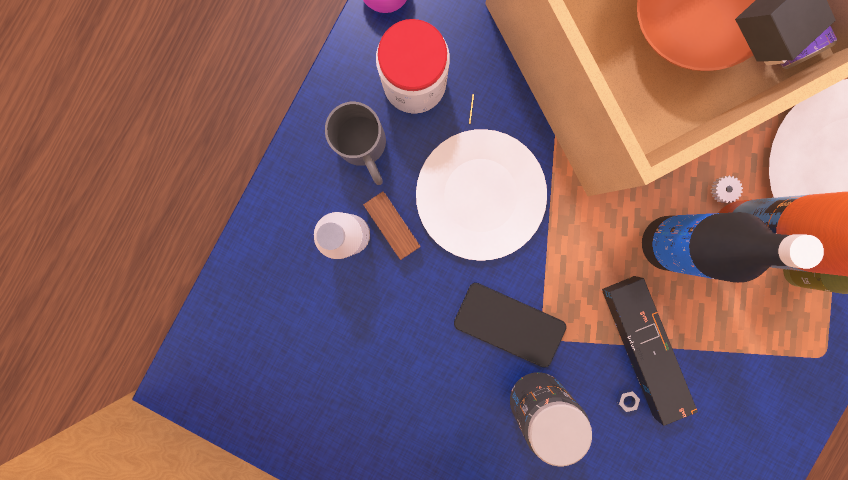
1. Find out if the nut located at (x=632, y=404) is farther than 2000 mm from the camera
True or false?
false
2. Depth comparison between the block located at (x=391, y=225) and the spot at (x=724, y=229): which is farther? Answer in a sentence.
The block located at (x=391, y=225) is farther.
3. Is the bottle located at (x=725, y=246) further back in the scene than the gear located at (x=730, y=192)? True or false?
false
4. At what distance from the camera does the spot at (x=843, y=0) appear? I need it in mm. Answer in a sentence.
It's roughly 766 mm from the lens.
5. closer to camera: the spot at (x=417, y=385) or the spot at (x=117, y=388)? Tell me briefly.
Looks like the spot at (x=417, y=385).
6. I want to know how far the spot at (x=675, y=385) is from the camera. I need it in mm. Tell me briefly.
Close to 800 mm.
